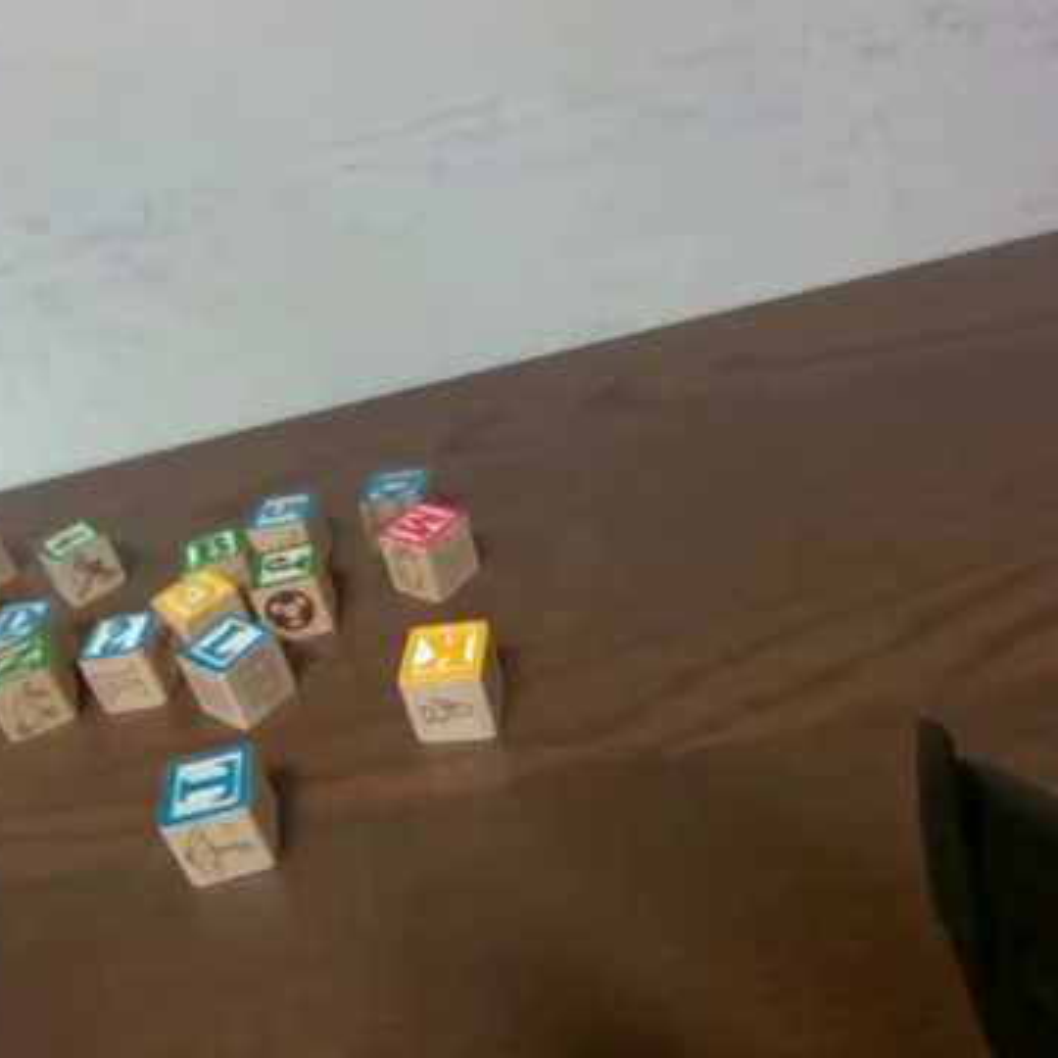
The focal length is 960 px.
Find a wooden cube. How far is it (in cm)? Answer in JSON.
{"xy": [221, 797], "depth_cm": 30.7}
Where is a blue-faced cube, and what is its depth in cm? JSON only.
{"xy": [239, 677], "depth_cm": 36.9}
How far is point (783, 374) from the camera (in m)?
0.512
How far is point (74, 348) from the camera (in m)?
0.601
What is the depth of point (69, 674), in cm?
42.2
